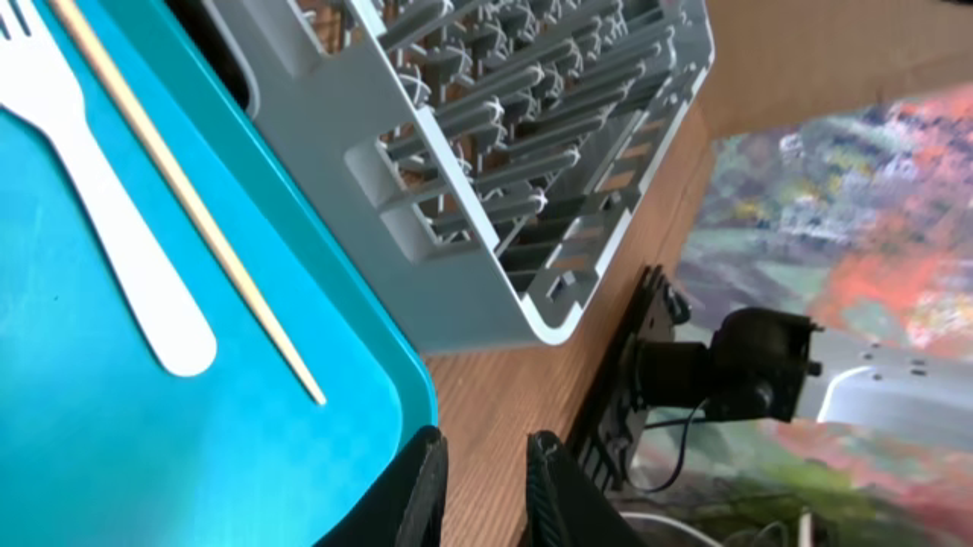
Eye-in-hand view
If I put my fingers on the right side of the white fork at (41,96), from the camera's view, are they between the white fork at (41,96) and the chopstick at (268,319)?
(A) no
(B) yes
(B)
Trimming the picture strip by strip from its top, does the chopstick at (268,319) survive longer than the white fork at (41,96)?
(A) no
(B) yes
(B)
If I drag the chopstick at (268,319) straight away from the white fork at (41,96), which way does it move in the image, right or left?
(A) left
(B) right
(B)
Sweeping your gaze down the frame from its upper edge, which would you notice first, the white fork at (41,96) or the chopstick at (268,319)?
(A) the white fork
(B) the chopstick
(A)
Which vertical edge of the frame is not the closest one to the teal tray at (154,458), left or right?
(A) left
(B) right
(B)
